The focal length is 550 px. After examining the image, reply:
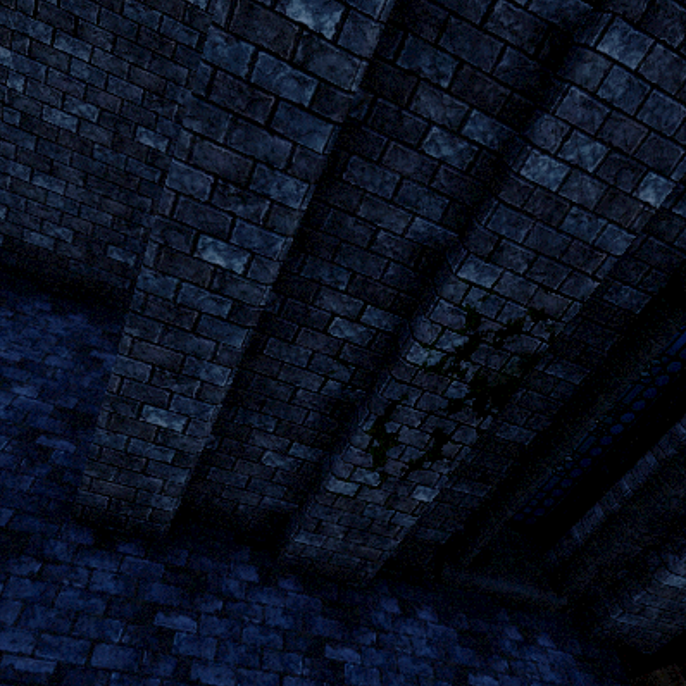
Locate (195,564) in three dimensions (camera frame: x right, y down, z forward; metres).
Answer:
(-1.33, 2.01, 5.03)

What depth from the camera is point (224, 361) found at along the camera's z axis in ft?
13.2

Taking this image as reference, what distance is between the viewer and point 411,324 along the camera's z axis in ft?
13.5

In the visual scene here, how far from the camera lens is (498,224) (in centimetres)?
352

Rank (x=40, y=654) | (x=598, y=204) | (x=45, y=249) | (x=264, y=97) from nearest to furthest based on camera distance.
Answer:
(x=264, y=97), (x=598, y=204), (x=40, y=654), (x=45, y=249)

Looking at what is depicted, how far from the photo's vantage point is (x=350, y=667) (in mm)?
4856

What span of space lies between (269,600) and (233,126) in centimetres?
406

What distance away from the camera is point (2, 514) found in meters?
4.66

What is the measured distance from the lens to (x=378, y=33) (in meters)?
2.94

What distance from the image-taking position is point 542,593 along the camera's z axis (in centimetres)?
578

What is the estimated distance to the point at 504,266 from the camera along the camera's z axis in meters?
3.68

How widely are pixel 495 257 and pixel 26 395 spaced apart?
4.88 m

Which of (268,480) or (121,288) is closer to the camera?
(268,480)

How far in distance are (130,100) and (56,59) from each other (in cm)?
79

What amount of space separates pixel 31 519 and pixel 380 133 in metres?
4.22

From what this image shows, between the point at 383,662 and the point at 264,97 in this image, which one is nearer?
the point at 264,97

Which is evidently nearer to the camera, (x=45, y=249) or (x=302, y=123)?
(x=302, y=123)

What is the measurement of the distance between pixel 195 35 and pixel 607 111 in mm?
4416

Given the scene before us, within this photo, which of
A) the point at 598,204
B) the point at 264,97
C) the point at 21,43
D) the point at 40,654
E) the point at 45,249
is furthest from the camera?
the point at 45,249

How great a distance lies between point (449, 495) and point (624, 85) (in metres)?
3.72

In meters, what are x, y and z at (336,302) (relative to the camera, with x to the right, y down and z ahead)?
(-0.04, -0.30, 4.12)

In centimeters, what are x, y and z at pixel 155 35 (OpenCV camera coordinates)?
(-192, -318, 575)

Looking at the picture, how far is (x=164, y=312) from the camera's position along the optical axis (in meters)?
3.78
